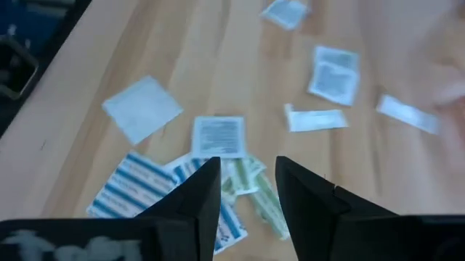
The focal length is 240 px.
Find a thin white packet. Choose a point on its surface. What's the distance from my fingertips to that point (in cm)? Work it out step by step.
Where the fingertips would meet: pixel (254, 170), depth ≈ 10.9 cm
Thin white packet: pixel (404, 112), depth ≈ 26.0 cm
Ahead = object depth - fingertip depth = 26.0 - 10.9 = 15.1 cm
Right of the fingertips ≈ 18.1 cm
Down from the fingertips ≈ -3.8 cm
Total distance = √(ahead² + right² + down²) = √(15.1² + 18.1² + (-3.8)²) = 23.9 cm
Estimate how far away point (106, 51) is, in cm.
28.1
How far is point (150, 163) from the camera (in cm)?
22.2
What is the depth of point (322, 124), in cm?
24.9
